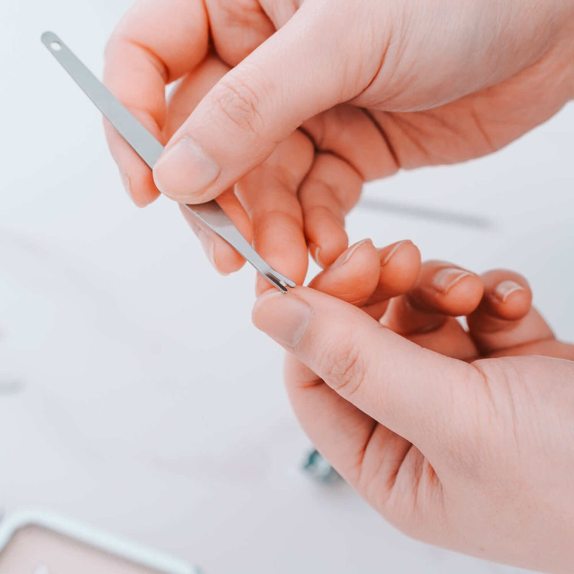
The range from the camera to the metal manicure tool near x=154, y=153 is 9.8 in.
The metal manicure tool near x=154, y=153 and the spot at pixel x=384, y=84 are 2.6 in apart.
In this photo, of the spot at pixel x=384, y=84 and the spot at pixel x=262, y=457, the more distant one is the spot at pixel x=262, y=457.
Measured from the camera, the farther of the spot at pixel x=545, y=453 and the spot at pixel x=116, y=438 is the spot at pixel x=116, y=438.
The estimated distance from the spot at pixel x=116, y=438 to the spot at pixel x=262, y=457 is 1.9 in.
